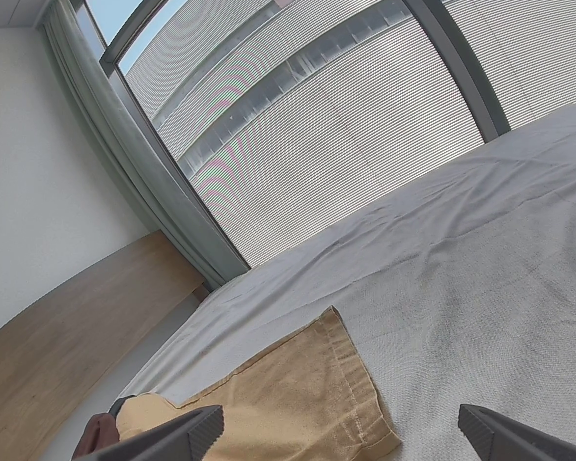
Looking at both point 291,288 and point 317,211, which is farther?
point 317,211

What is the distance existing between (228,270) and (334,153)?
2.621 ft

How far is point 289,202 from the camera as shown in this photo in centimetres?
126.2

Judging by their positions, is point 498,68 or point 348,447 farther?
point 498,68

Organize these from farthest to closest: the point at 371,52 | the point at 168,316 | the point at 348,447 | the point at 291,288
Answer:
the point at 168,316 > the point at 371,52 > the point at 291,288 > the point at 348,447

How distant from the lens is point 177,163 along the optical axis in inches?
56.04

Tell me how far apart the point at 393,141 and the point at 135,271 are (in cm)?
132.4

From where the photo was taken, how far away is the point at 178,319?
1.189 meters

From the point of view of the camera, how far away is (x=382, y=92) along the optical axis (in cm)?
100.0

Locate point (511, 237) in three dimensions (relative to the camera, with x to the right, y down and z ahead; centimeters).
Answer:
(25.9, -0.3, 22.8)

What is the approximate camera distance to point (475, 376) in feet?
0.409

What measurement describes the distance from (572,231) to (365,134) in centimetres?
100.2

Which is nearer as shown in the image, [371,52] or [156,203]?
[371,52]

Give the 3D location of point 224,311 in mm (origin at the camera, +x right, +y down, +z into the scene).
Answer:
(-217, 258, 820)

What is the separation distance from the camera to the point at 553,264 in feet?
0.497

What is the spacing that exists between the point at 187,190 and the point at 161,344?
2.588ft

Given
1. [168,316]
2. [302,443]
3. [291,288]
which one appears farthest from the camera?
[168,316]

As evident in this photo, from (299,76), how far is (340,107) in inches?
9.41

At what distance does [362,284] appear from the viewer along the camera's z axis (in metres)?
0.375

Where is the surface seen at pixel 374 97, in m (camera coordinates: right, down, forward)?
(0.348, -0.584, 1.017)

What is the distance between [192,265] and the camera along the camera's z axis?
142.8cm

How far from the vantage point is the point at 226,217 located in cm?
140.3

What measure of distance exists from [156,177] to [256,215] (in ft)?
1.793
